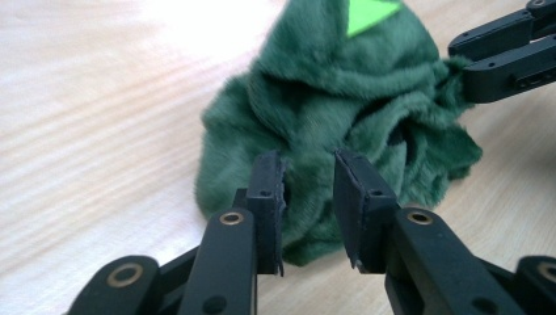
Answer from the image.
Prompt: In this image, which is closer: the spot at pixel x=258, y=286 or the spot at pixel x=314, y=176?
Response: spot at pixel x=314, y=176

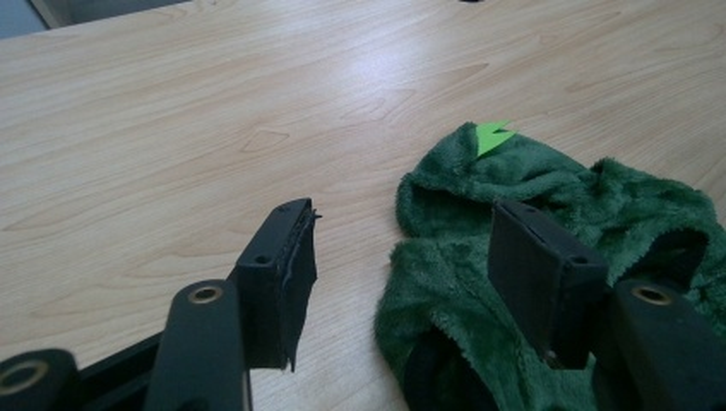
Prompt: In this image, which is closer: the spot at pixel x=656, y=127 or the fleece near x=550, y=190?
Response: fleece near x=550, y=190

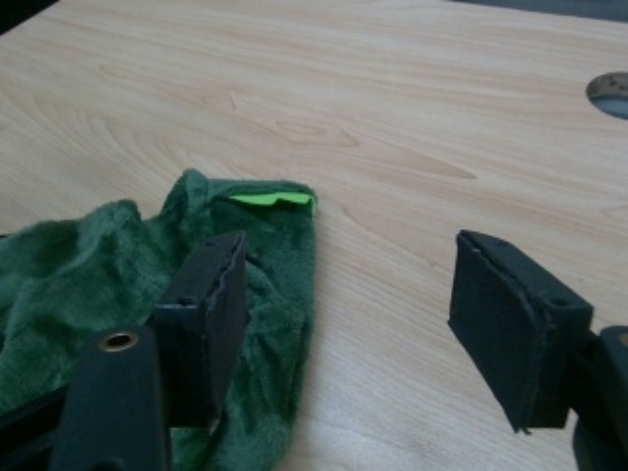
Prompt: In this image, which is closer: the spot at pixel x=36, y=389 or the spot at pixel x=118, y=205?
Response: spot at pixel x=36, y=389

